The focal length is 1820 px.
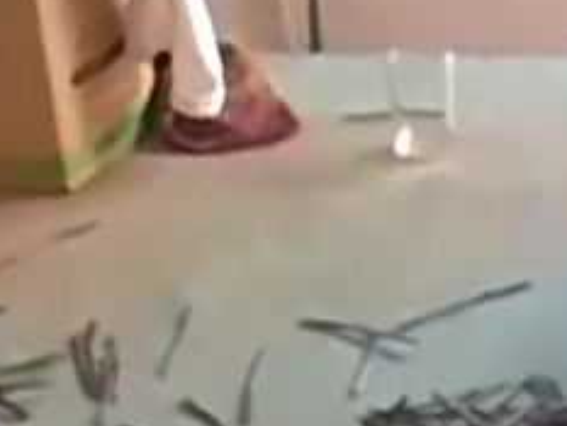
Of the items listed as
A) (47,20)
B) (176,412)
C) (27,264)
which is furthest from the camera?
(47,20)

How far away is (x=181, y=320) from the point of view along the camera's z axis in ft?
3.888

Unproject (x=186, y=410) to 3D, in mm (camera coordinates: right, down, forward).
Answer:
(-57, 116, 1068)

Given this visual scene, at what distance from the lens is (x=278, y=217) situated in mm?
1376

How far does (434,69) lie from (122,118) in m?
0.265

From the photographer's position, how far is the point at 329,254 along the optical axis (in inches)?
51.69

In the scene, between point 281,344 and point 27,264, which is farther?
point 27,264

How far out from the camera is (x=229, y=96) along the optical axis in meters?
1.544

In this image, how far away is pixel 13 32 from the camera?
1.427m

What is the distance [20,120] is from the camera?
57.90 inches

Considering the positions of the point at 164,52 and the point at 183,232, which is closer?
the point at 183,232

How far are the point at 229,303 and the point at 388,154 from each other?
251mm

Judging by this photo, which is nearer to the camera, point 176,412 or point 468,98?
point 176,412

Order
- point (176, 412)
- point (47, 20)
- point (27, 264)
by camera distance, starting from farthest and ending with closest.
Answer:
1. point (47, 20)
2. point (27, 264)
3. point (176, 412)

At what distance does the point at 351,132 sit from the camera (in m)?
1.469

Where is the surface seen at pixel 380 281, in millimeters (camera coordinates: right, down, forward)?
(68, 48, 1277)

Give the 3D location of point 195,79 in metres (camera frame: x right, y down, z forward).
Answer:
(-0.072, -0.109, 1.485)

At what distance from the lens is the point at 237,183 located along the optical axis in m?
1.431

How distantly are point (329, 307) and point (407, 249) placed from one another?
14.1 cm

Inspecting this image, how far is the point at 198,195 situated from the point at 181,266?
14.7cm

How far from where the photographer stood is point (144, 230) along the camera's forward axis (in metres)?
1.340

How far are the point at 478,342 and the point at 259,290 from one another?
22.6 centimetres

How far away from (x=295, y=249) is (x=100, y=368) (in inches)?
9.27
